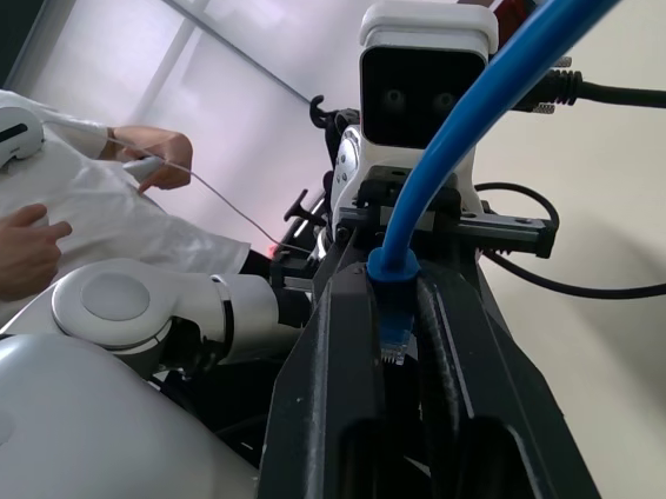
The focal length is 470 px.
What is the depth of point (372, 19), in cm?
15.2
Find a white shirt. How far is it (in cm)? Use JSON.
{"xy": [86, 193], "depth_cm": 83.7}
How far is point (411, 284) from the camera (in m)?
0.09
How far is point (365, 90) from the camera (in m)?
0.16
